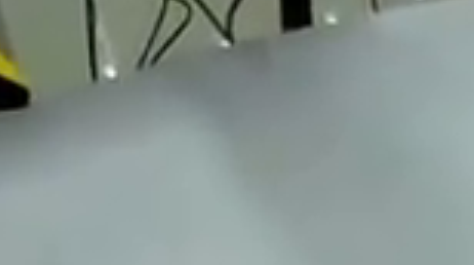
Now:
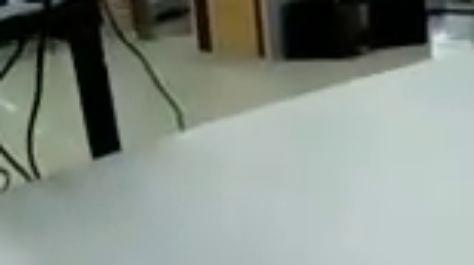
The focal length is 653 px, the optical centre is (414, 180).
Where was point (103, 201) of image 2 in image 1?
[296, 86]
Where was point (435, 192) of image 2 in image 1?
out of view
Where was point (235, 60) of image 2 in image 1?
out of view
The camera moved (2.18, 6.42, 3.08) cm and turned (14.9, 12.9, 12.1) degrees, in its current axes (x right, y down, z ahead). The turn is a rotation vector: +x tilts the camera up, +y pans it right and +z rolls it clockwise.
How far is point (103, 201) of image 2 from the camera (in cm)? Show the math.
Match in image 1: (296, 86)
Lens distortion: too large to triangulate
Depth by eye: about 40.5 cm
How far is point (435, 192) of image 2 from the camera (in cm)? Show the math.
Match in image 1: out of view, so can't triangulate
Depth by eye: about 39.2 cm
